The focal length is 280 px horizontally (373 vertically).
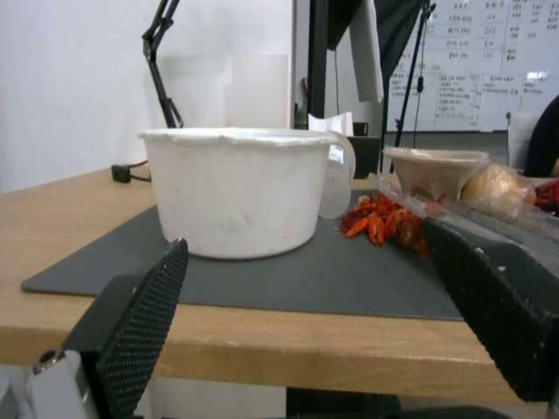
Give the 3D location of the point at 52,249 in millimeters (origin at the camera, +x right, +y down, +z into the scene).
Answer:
(-246, 30, 302)

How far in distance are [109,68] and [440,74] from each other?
252.4cm

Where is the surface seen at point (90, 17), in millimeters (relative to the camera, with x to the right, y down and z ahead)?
(-519, -401, 761)

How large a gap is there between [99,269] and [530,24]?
3.224 meters

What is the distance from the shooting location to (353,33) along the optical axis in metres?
1.372

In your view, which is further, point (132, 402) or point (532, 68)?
point (532, 68)

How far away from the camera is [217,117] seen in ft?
2.619

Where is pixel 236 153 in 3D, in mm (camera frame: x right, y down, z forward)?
(-36, -38, 238)

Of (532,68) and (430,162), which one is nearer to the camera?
(430,162)

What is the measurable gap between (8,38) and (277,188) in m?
0.980

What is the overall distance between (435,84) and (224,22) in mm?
2275

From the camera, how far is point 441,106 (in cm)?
244.9

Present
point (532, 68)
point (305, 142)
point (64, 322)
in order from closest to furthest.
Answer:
point (64, 322) < point (305, 142) < point (532, 68)

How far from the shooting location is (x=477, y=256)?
0.275 ft

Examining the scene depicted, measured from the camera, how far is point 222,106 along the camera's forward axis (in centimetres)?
78.9

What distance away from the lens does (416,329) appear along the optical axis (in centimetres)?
19.2

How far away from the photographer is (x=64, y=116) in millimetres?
817

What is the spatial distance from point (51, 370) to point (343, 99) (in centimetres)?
281.2

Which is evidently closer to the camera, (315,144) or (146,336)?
(146,336)

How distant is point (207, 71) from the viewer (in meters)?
0.775

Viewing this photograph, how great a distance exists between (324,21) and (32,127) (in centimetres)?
90.6

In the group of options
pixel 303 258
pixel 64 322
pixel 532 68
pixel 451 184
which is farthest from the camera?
pixel 532 68

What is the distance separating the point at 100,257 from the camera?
27.4 cm
